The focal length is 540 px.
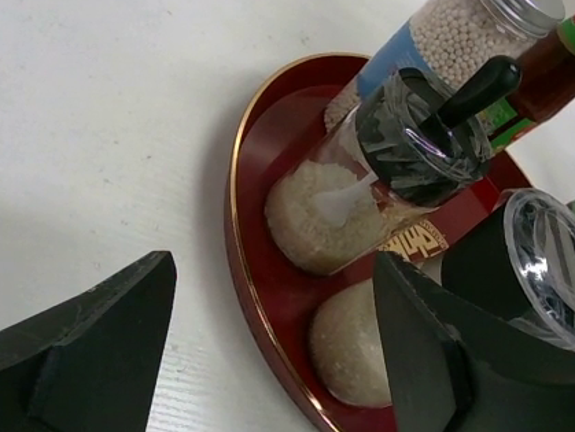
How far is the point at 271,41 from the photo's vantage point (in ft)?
1.257

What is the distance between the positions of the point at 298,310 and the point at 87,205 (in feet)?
0.397

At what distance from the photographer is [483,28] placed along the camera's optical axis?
0.270m

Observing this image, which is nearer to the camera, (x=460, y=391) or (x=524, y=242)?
(x=460, y=391)

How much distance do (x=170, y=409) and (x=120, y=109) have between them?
0.156 m

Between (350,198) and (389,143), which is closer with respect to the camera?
(389,143)

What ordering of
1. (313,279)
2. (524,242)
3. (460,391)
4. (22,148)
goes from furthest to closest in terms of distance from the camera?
(313,279) > (22,148) > (524,242) > (460,391)

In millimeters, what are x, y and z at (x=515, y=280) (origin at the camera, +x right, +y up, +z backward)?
(78, -22, -182)

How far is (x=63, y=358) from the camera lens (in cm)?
8.3

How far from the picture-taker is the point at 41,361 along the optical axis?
0.251 ft

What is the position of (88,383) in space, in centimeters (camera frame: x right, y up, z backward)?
(-3.4, -2.9, -9.2)

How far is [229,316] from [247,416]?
1.88 inches

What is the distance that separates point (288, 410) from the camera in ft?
0.857

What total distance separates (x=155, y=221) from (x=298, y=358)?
10.1cm

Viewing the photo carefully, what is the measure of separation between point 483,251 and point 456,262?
0.61 inches

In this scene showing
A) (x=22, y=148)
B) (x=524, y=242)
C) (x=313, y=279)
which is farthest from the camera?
(x=313, y=279)

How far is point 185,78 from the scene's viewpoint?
1.057ft

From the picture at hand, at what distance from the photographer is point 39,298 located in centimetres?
22.3

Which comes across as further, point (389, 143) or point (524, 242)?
point (389, 143)

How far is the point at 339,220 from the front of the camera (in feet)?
0.868

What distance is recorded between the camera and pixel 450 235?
389 mm

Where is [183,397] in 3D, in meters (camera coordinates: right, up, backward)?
(-0.046, -0.080, -0.237)

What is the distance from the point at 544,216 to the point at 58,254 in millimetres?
202
